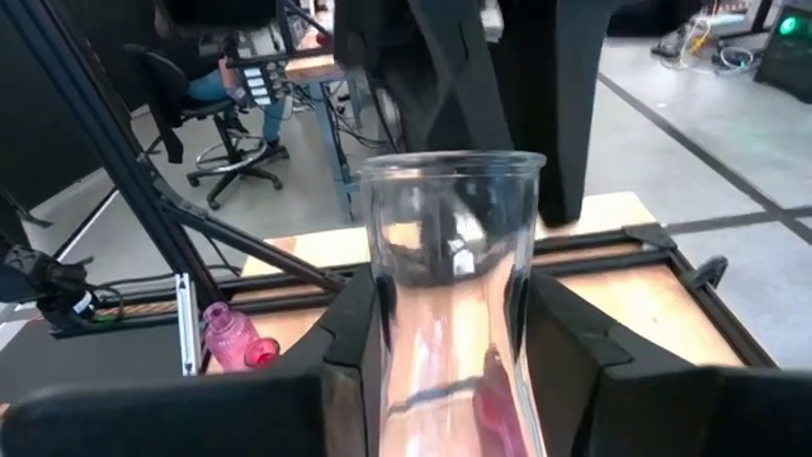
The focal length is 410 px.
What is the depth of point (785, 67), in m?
2.814
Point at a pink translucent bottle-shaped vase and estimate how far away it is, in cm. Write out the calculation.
Location: (232, 334)
Opposite edges: (205, 338), (257, 335)
Span in pixels = sqrt((257 - 205)^2 + (338 - 335)^2) = 52 px
True span ≈ 6.5 cm
Depth = focal length * true span / span in pixels = 410 * 6.5 / 52 = 51.2 cm
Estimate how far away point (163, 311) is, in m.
0.671
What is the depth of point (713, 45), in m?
3.627
